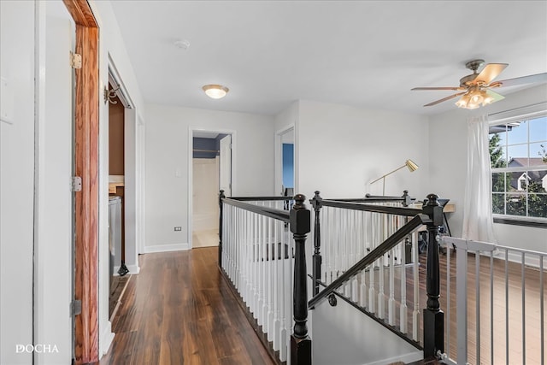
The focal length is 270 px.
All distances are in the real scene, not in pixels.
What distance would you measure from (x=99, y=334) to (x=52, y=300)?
0.48 meters

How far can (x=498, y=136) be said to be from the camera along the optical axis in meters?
4.47

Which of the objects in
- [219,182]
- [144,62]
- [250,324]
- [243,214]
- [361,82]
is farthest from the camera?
[219,182]

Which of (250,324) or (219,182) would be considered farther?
(219,182)

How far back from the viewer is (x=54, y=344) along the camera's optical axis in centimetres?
133

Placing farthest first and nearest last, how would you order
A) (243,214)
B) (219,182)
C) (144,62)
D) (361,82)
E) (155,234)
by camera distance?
(219,182)
(155,234)
(361,82)
(144,62)
(243,214)

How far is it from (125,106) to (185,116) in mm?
1568

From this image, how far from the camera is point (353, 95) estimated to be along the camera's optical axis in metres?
4.21

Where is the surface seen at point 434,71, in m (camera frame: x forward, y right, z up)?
(3.28, 1.93, 1.33)

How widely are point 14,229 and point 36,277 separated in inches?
7.6

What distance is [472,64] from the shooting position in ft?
9.95

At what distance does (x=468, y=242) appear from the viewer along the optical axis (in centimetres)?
150

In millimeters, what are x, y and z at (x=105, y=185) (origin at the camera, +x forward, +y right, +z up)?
(1875, -1147, -23)

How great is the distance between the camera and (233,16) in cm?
224

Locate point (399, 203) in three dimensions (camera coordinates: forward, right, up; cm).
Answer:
(374, 172, -28)

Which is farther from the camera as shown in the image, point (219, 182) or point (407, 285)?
point (219, 182)

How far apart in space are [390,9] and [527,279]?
344cm

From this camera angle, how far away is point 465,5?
2.11 m

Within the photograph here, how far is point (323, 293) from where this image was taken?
2469mm

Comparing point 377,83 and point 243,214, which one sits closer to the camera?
point 243,214

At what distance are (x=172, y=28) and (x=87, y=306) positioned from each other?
2.21 metres

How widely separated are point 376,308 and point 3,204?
102 inches

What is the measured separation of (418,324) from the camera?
2076 mm
